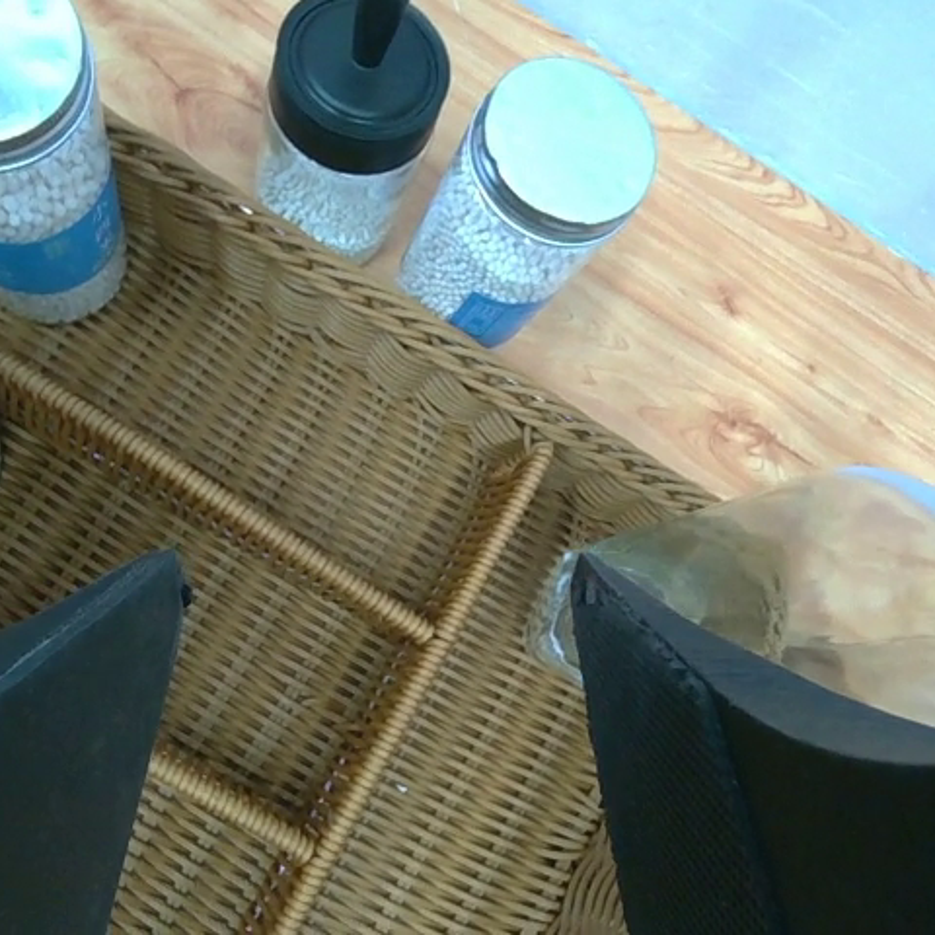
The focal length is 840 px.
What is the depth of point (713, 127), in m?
0.454
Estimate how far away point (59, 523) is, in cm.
33.2
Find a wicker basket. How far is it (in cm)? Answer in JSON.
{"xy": [261, 423], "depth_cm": 35.8}
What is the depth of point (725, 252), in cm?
44.0
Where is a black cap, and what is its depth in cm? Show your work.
Position in the image: (355, 108)
Endpoints: (269, 87), (447, 87)
Size in pixels = 447 - 269 = 178 px
True size ≈ 6.2 cm
Depth = focal length × true size / size in pixels = 840 × 6.2 / 178 = 29.3 cm
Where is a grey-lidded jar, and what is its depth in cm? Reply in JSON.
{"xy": [544, 186], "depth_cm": 24.8}
